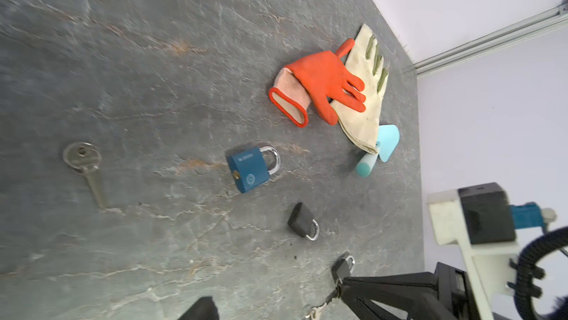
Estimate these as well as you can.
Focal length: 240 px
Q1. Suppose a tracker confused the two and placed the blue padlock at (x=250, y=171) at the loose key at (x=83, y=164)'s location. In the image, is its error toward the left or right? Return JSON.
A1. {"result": "left"}

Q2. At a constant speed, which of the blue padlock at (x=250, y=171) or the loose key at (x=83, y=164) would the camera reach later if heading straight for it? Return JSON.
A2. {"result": "the blue padlock"}

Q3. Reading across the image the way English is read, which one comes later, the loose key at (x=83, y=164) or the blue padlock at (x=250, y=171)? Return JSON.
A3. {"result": "the blue padlock"}

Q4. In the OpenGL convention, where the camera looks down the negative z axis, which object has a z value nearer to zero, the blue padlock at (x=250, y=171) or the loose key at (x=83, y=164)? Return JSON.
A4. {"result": "the loose key"}

